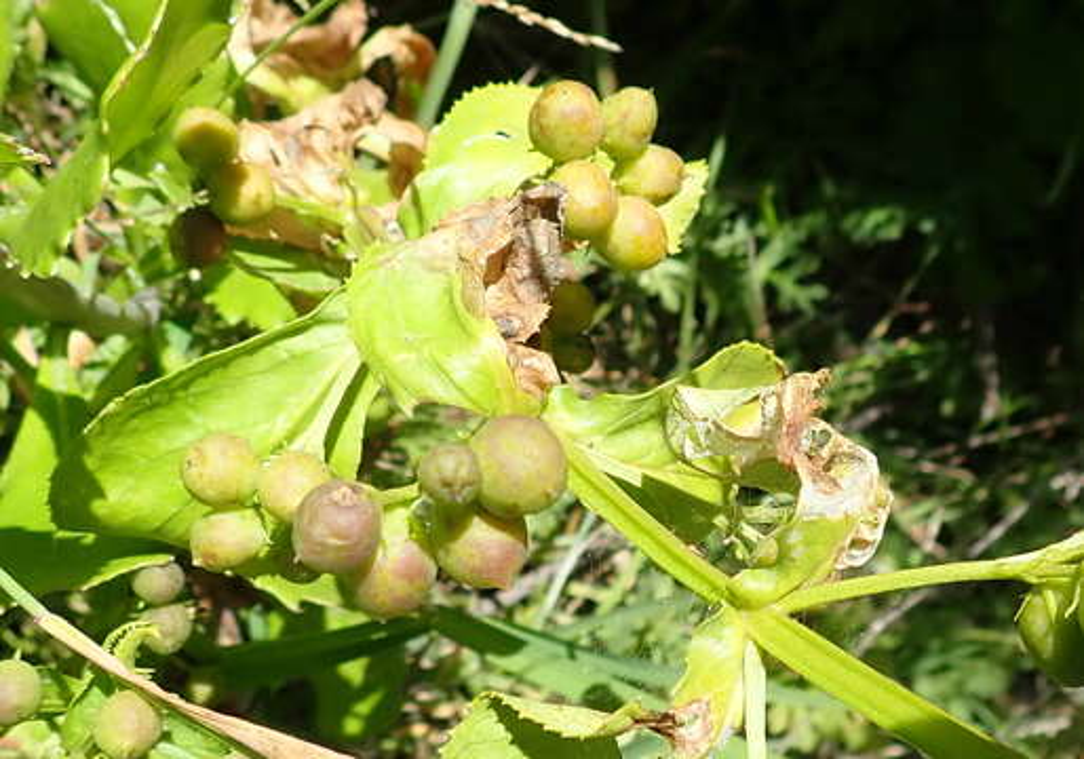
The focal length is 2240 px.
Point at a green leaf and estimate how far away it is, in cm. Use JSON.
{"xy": [197, 407], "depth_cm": 14.8}
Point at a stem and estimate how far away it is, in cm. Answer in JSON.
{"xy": [928, 578], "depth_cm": 12.5}
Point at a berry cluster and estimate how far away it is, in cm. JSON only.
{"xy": [368, 530], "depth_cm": 13.0}
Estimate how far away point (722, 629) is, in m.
0.131
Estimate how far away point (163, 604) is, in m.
0.159
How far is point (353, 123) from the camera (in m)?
0.177
